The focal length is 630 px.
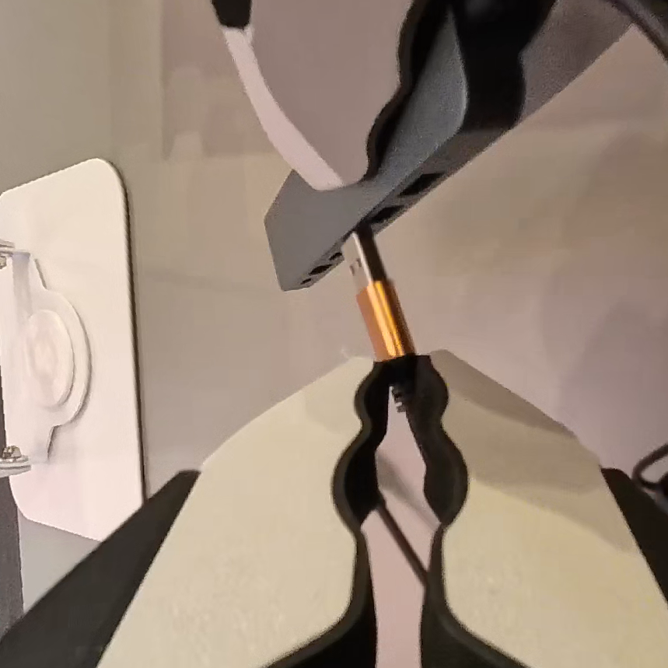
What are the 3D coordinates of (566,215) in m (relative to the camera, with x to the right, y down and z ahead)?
(0.078, -0.037, 0.205)

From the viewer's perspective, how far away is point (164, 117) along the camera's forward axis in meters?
0.353

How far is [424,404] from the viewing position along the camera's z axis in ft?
0.397

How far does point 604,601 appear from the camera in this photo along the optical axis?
0.067 m

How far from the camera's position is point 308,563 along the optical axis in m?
0.076

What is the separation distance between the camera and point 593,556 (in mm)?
73

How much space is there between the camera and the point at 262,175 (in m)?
0.304

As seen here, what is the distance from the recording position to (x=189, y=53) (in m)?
0.339

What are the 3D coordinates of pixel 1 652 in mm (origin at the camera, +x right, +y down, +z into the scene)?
(-36, 35, 68)

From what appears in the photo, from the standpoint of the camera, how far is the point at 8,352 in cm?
47.3

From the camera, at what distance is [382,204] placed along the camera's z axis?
12.4cm
